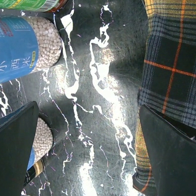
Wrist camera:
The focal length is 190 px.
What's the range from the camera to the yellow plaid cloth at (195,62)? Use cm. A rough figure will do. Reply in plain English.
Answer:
Somewhere near 14 centimeters.
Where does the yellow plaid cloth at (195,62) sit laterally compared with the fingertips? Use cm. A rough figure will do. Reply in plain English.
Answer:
8 centimeters right, approximately.
